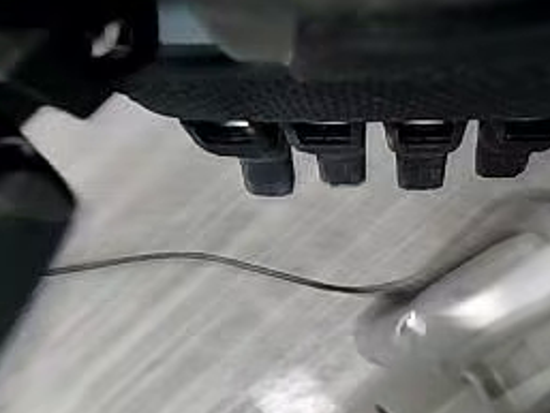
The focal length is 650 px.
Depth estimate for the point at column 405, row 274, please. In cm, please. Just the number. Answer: 58.9
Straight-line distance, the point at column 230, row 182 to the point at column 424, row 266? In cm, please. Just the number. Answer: 19.4
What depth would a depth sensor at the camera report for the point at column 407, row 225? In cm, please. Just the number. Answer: 58.9
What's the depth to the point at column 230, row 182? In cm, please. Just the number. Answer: 61.6
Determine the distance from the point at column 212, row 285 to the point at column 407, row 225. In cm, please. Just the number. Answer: 19.1
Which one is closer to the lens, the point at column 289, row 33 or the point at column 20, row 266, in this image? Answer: point at column 289, row 33
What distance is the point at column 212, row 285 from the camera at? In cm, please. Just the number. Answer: 62.0
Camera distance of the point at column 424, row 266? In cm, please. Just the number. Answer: 58.6
